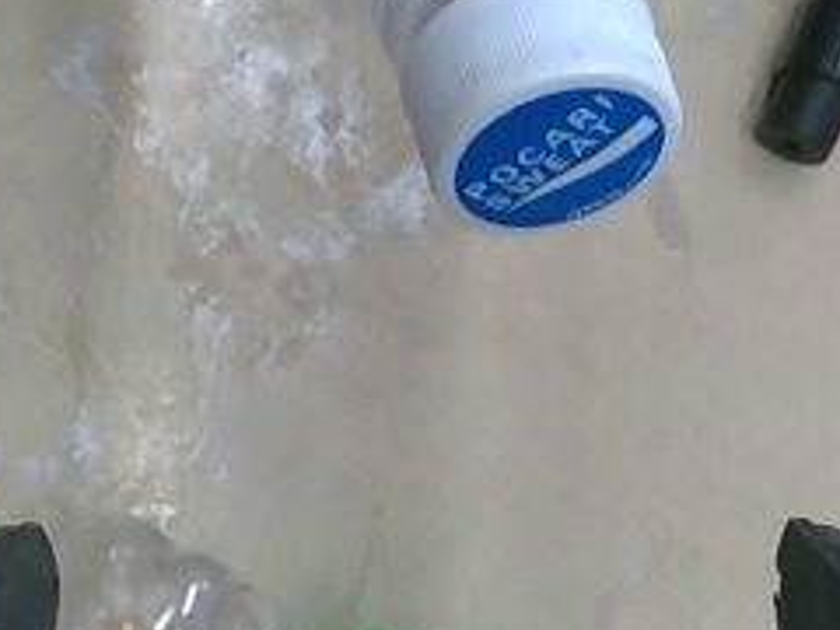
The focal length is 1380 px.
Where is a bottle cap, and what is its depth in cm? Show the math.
Position in the image: (533, 75)
Edges: (408, 104), (651, 26)
Span in pixels = √((651 − 408)² + (104 − 26)²) = 255 px
True span ≈ 2.8 cm
Depth = focal length × true span / span in pixels = 1380 × 2.8 / 255 = 15.2 cm
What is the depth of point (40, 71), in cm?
37.7
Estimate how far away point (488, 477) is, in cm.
41.8
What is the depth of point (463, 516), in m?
0.415
